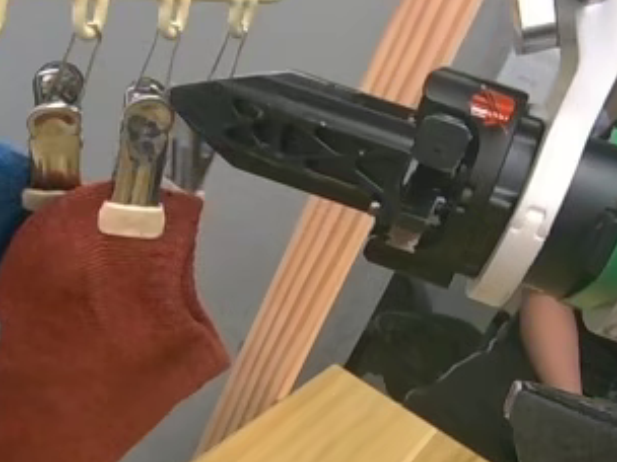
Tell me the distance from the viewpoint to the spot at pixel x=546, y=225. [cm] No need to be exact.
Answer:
23
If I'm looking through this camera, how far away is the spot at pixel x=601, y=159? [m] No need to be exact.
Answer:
0.23
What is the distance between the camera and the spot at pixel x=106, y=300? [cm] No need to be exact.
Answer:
26
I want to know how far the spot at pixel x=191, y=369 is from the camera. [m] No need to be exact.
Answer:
0.28
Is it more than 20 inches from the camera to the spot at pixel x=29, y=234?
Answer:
Nope
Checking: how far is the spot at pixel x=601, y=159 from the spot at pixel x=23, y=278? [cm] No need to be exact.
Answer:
18
